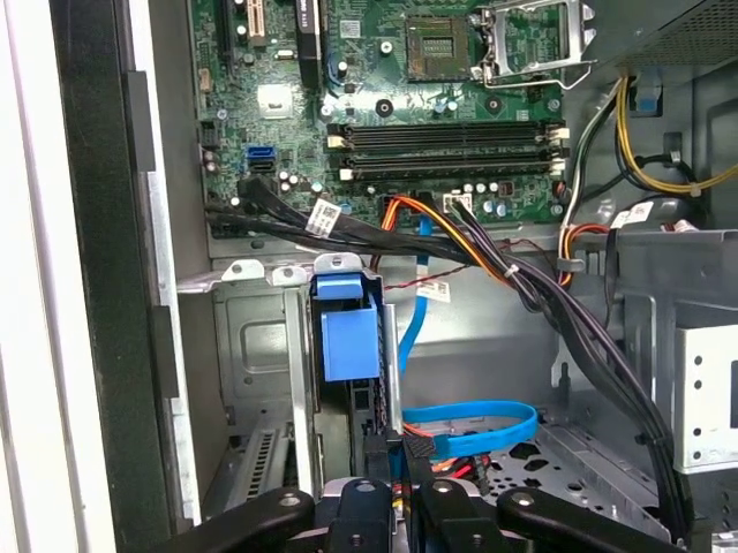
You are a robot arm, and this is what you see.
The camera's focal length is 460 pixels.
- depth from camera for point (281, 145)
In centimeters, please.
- about 29.8 cm
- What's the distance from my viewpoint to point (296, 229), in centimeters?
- about 24.6 cm
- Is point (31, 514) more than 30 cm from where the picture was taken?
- nope
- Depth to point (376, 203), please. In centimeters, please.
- about 30.6 cm
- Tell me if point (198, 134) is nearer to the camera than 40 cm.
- yep
